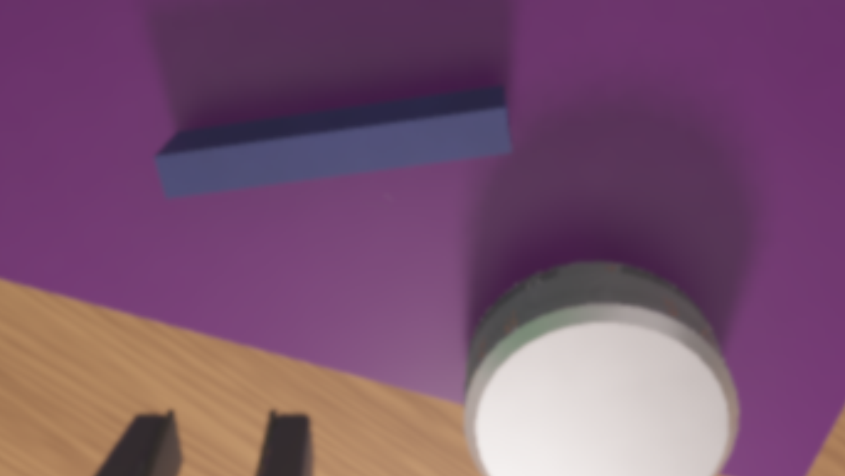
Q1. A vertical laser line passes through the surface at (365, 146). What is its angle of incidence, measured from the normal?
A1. 0 degrees

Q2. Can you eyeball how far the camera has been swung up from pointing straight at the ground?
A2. 26 degrees

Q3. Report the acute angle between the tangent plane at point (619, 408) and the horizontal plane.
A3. 0 degrees

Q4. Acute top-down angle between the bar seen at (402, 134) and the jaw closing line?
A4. 9 degrees

